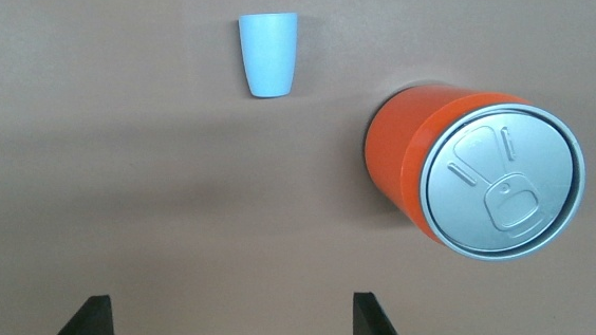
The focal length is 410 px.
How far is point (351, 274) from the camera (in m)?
0.646
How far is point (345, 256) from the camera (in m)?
0.641
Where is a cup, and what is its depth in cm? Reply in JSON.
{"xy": [268, 54], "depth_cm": 50.2}
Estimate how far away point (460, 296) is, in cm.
65.1
